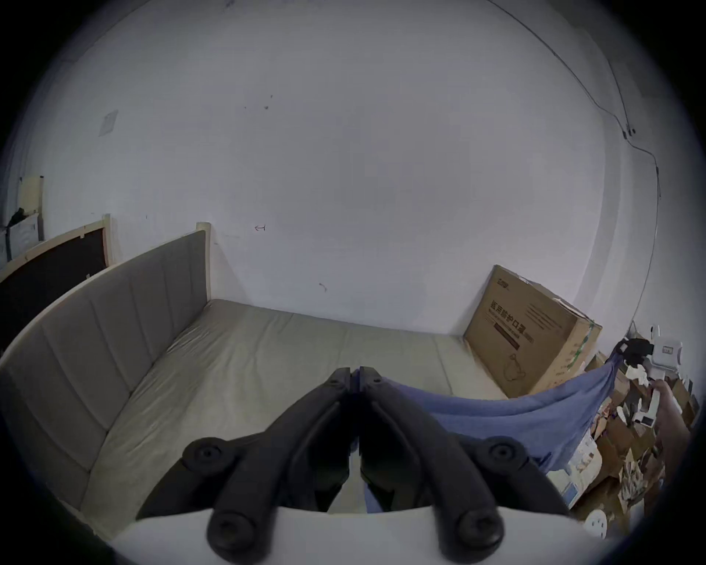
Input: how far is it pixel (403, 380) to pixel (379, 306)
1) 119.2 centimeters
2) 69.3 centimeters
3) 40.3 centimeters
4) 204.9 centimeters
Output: 3
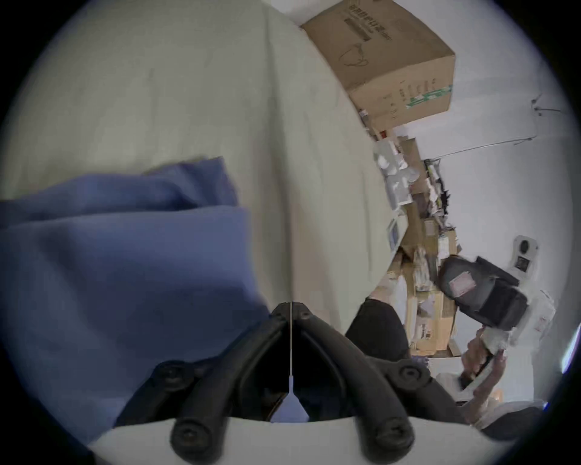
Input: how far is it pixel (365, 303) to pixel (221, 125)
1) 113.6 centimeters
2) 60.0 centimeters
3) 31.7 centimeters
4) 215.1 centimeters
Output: 3
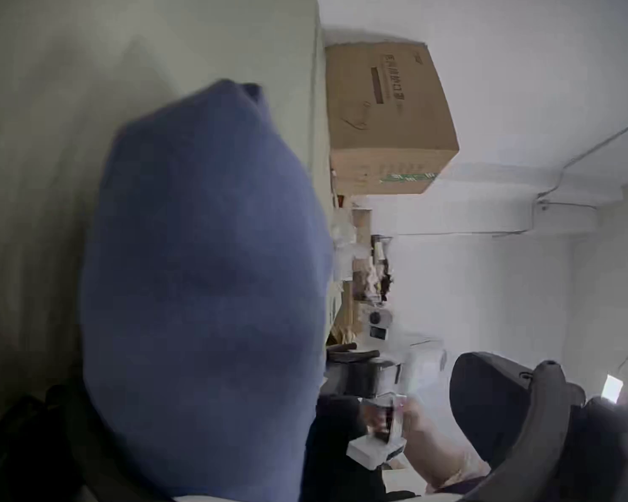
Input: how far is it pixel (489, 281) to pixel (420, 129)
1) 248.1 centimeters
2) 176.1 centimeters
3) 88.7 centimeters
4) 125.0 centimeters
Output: 1
